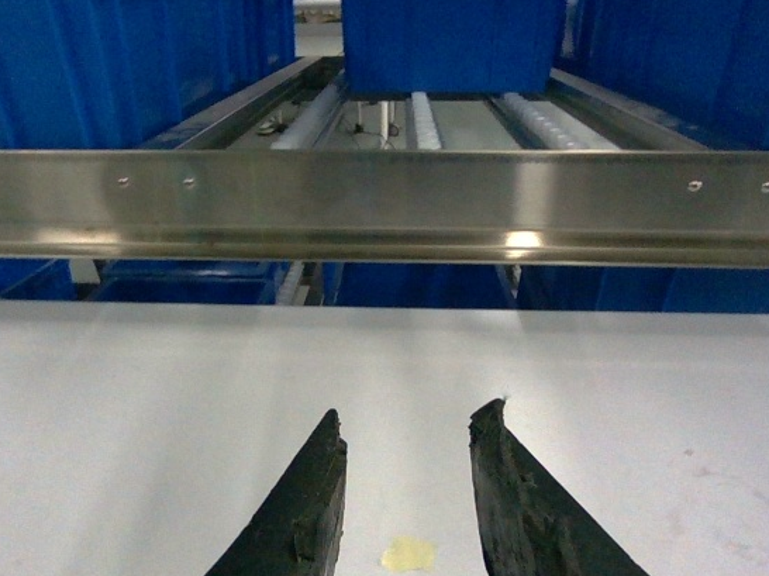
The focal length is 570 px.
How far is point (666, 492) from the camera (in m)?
0.404
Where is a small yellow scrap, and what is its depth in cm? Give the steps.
Location: (407, 555)
Edge pixels: (383, 554), (435, 554)
Apparent size = 435 - 383 = 52 px
Actual size ~ 3.3 cm
Distance = focal length * actual size / apparent size = 570 * 3.3 / 52 = 36.2 cm
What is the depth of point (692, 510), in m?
0.392
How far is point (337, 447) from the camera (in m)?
0.089
